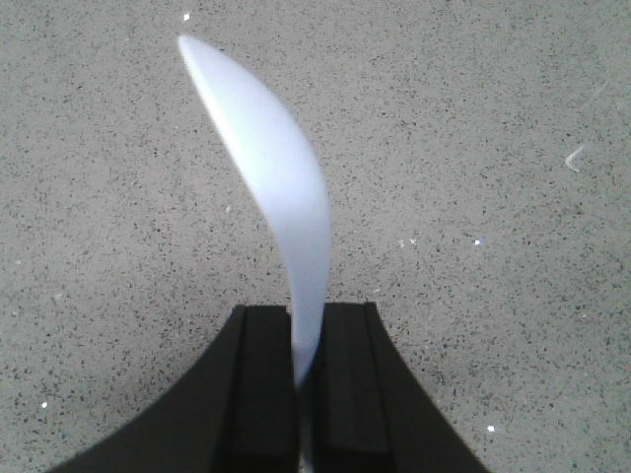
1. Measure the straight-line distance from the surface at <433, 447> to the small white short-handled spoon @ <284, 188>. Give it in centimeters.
5.2 centimetres
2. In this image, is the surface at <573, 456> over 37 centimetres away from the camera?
no
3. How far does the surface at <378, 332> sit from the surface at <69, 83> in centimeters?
36.6 centimetres
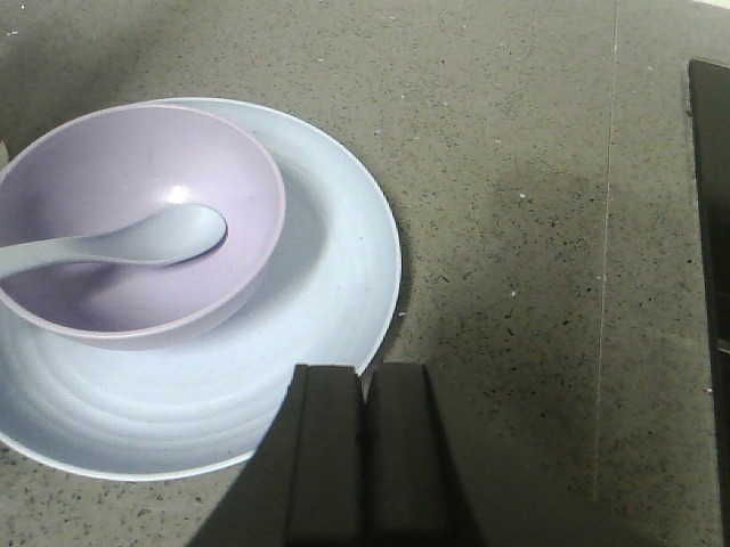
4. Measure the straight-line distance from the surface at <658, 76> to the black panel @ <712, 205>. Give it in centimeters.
13.6 centimetres
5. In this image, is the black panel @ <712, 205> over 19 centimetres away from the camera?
yes
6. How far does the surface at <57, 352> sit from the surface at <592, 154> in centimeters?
34.4 centimetres
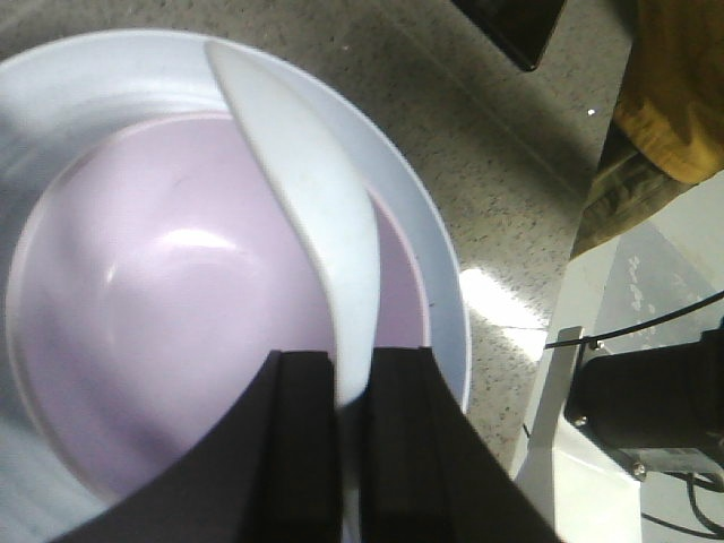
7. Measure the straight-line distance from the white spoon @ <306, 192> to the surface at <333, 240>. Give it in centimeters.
0.9 centimetres
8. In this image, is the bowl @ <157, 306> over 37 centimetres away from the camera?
no
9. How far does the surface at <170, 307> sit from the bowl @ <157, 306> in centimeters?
0.5 centimetres
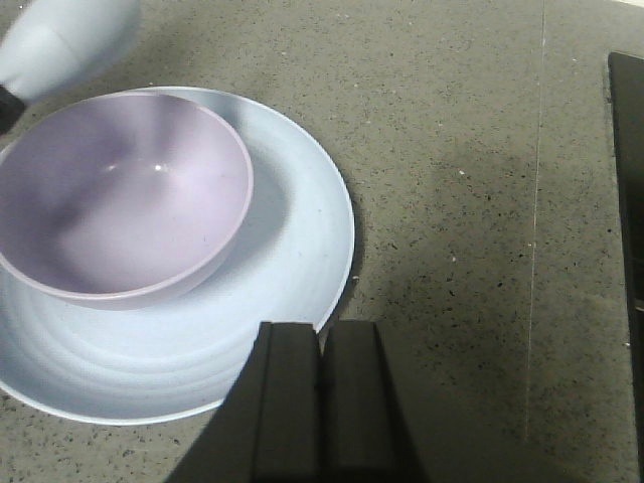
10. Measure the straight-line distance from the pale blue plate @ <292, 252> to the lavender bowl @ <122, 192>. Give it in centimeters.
10.9 centimetres
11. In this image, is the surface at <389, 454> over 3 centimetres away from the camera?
yes
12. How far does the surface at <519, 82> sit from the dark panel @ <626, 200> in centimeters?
13.5 centimetres
